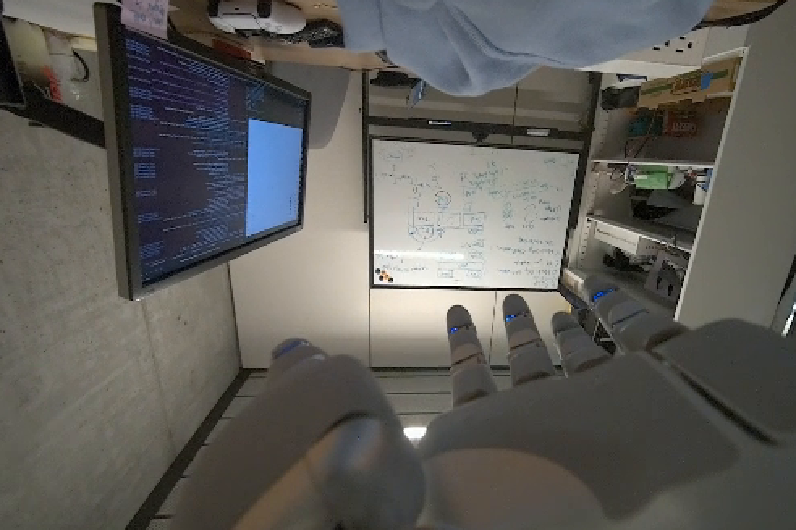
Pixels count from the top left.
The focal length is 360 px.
1. If air were blown at the monitor at pixel (206, 121) from the outside inward toward the photo's middle, which way would the monitor at pixel (206, 121) be pushed, right or left?
right
2. Would rotating the camera to the left push the monitor at pixel (206, 121) further from the centre of view?
no
